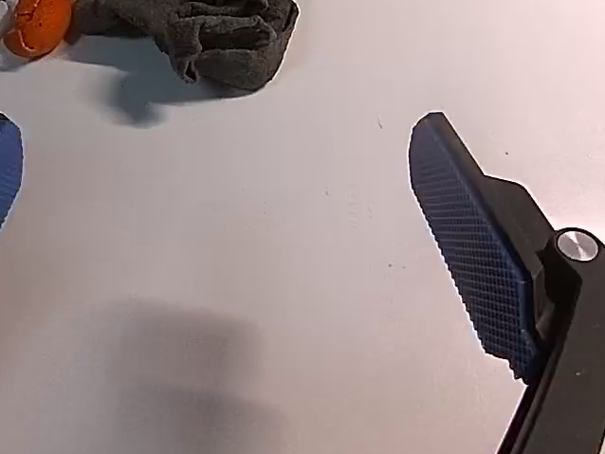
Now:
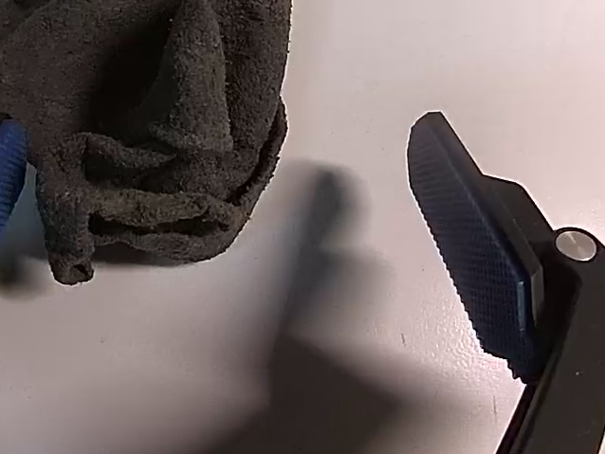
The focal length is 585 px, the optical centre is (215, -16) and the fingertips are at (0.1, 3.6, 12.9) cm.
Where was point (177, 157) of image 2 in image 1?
[241, 4]
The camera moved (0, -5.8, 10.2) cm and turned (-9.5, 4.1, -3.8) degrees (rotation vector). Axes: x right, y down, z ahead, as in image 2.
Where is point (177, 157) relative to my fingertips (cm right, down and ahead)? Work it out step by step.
Match in image 1: (241, 4)
Lens distortion: small
With the camera's turn undone = (241, 4) rotated by (9.5, -4.1, 3.8) degrees = (201, -93)
Parallax in y = -93 - 157 = -250 px
Pixels from centre = -93 - (-16) = -77 px
Depth = (focal length * move down - pixels from centre * move ahead) / parallax = (585 * (-5.8) - (-77) * 10.2) / (-250) = (-3393 - (-785.4)) / (-250) = -2607.6 / (-250) = 10.4 cm
Right of the camera = (x - centre x) * depth / focal length = (177 - 215) * 10.4 / 585 = -0.7 cm
Down from the camera = (y - centre y) * depth / focal length = (157 - (-16)) * 10.4 / 585 = 3.1 cm
Offset = (right, down, depth) - fingertips = (-0.7, 3.1, 10.4) - (0.1, 3.6, 12.9) = (-0.8, -0.5, -2.5) cm
Would closing now pinch that exact spot? maybe
